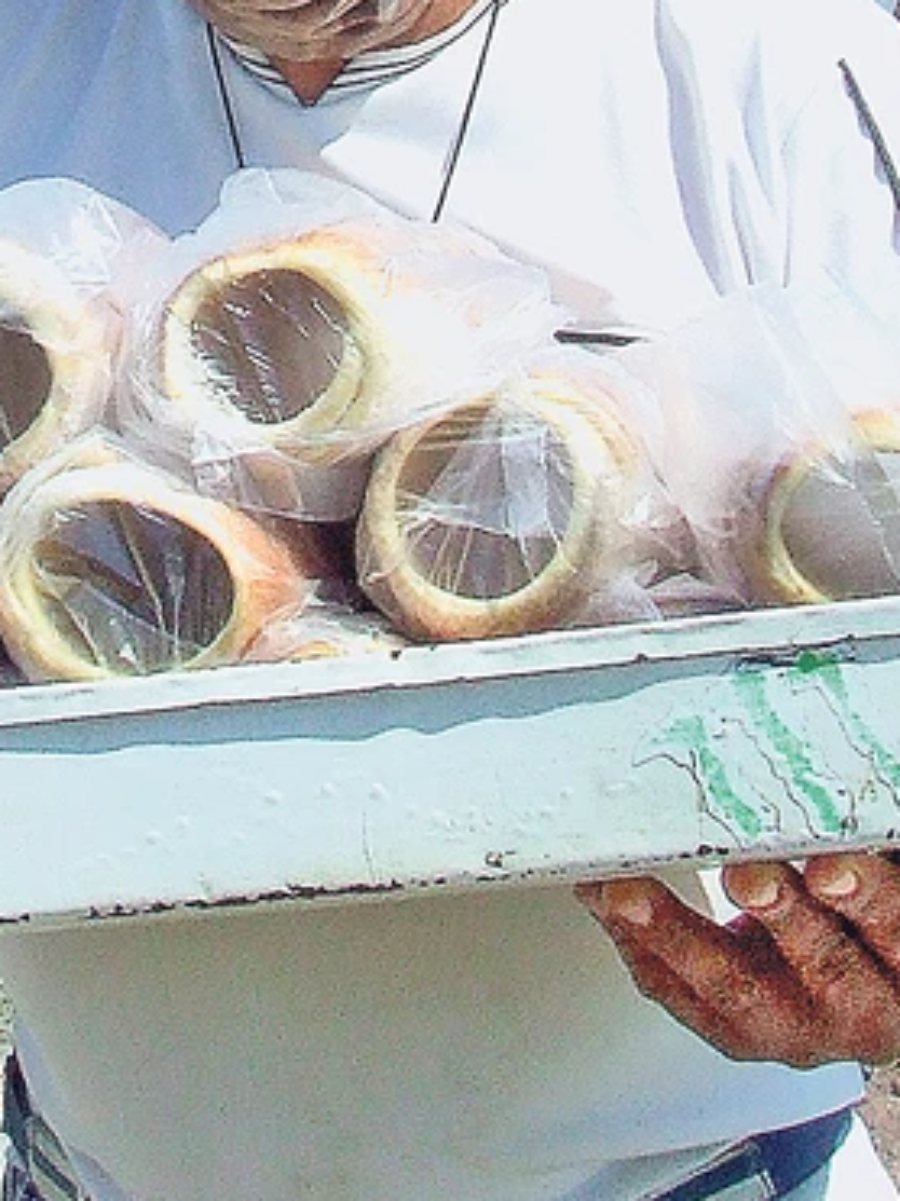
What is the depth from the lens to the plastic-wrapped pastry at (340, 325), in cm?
157.8
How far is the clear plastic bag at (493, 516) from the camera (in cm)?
152.0
